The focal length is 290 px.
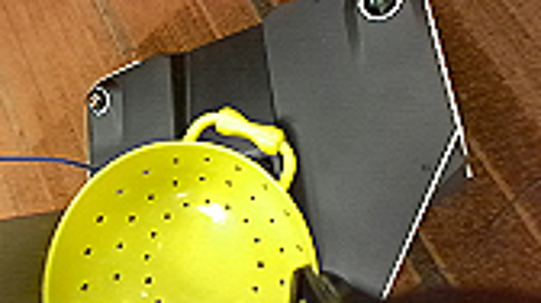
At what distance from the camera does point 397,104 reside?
1.218ft

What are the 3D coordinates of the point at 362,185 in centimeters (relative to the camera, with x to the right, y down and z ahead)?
(11.9, 4.4, 37.5)

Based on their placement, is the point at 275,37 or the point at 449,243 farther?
the point at 449,243

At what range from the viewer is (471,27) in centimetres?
58.4

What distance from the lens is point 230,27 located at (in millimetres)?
790

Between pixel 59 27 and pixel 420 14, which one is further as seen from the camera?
pixel 59 27

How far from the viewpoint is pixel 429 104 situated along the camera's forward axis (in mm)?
359

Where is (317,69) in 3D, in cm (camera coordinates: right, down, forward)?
(6.7, -11.7, 41.4)

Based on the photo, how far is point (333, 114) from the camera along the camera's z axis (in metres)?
0.399

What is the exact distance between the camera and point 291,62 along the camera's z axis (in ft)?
1.434

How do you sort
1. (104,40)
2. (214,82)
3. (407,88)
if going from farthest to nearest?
(104,40)
(214,82)
(407,88)

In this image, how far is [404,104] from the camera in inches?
14.51

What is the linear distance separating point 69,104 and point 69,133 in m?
0.102

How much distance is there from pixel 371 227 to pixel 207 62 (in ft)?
1.309

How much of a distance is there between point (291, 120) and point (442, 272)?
469mm

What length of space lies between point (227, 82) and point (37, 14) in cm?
105.6

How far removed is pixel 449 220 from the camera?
596 millimetres

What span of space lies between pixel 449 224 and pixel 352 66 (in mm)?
420

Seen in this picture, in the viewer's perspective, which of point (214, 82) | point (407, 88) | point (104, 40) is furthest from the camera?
point (104, 40)

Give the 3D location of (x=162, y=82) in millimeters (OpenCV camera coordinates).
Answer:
(-201, -130, 545)

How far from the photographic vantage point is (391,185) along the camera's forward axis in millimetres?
362

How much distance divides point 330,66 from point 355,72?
0.037 meters

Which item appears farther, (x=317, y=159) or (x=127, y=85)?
(x=127, y=85)
